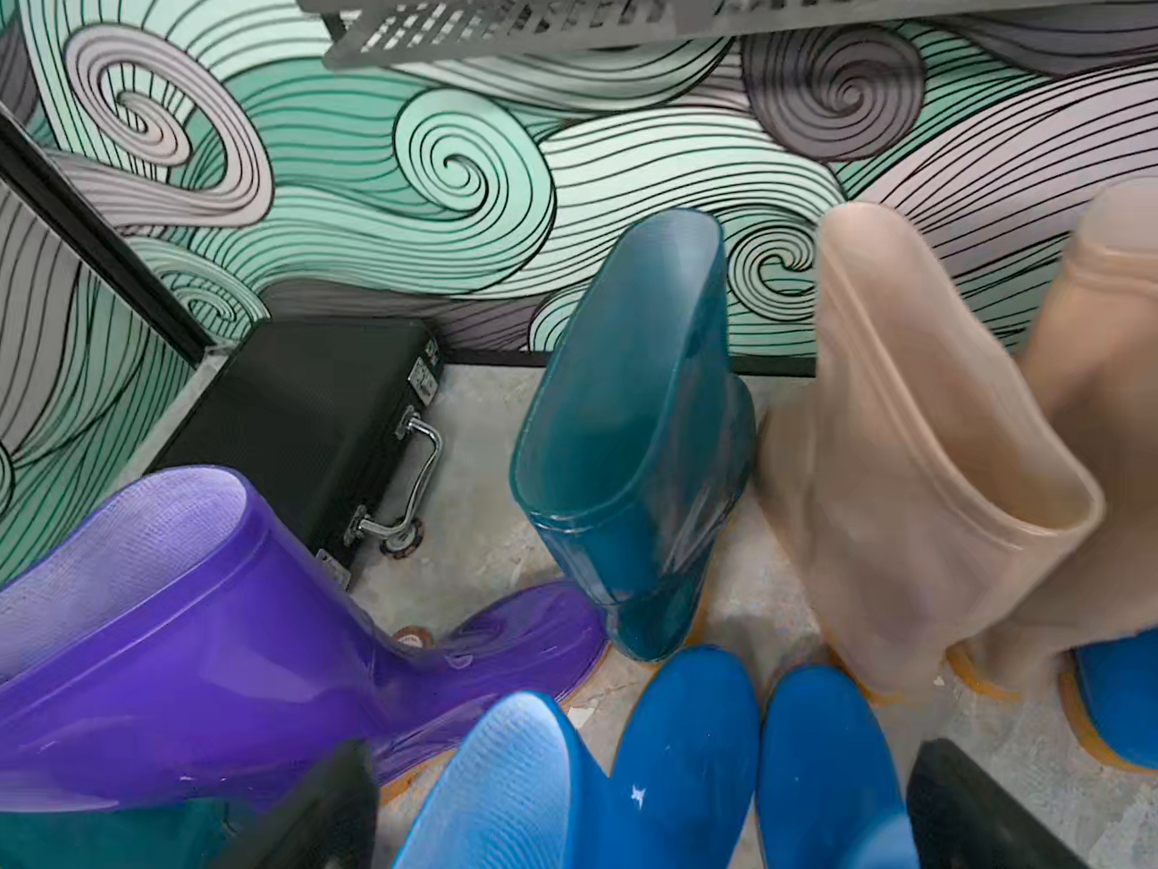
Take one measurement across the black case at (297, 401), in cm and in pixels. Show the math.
True size ≈ 20.6 cm
Endpoints: (227, 361), (400, 461)
Size in pixels = sqrt((400 - 227)^2 + (461 - 361)^2) = 200 px
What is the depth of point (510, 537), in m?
0.515
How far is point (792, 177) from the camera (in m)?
0.482
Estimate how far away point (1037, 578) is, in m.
0.206
